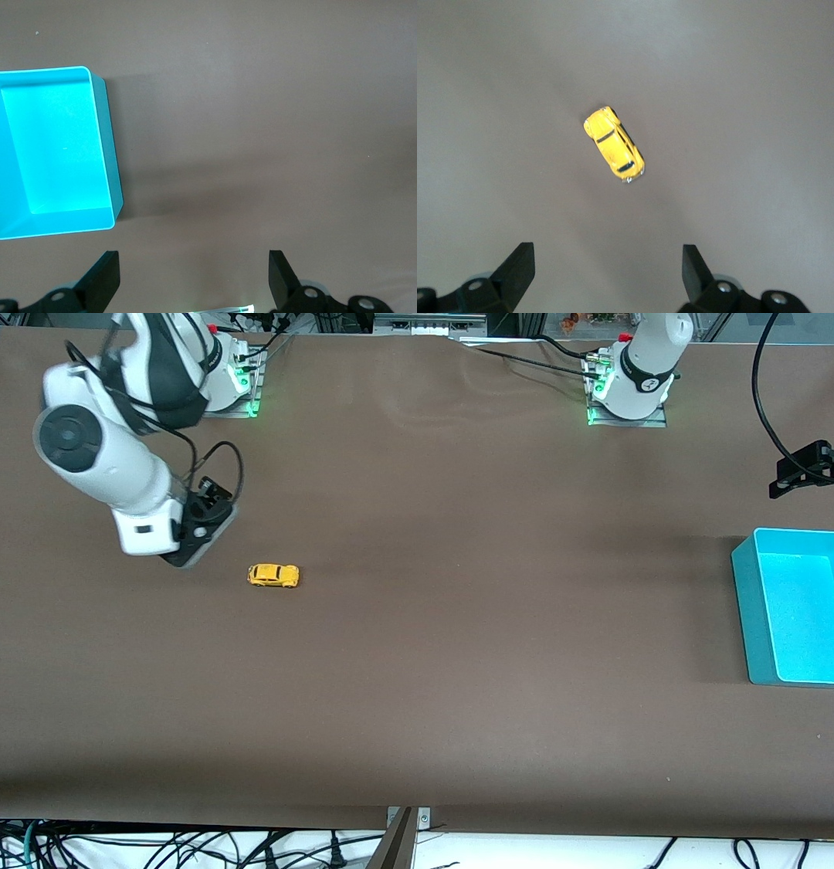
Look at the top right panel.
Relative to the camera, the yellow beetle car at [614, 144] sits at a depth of 13 in.
